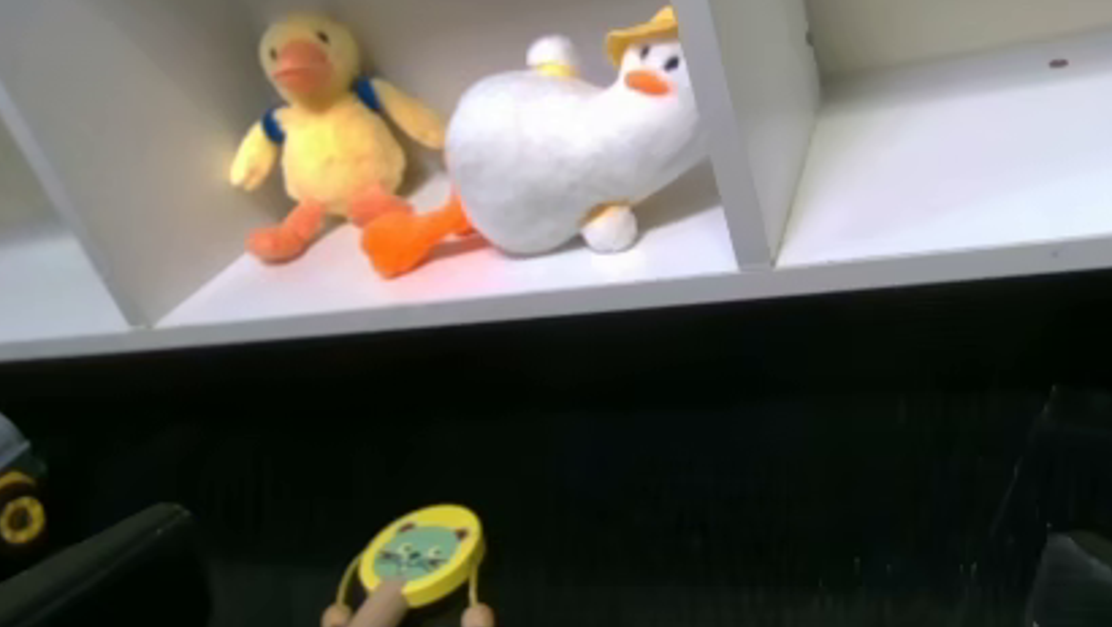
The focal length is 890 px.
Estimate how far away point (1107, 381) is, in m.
0.344
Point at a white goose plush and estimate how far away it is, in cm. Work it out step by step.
Position in the image: (565, 145)
Endpoints: (505, 73), (548, 247)
Size in pixels = sqrt((548 - 505)^2 + (247 - 73)^2) = 179 px
Real size: about 7.4 cm
Distance from the camera = focal length * real size / size in pixels = 890 * 7.4 / 179 = 36.8 cm
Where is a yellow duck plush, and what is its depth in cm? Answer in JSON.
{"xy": [343, 164], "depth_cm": 46.8}
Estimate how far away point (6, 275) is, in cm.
58.9
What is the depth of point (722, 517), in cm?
33.8
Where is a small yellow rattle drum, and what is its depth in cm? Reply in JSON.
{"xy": [421, 560], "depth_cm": 34.1}
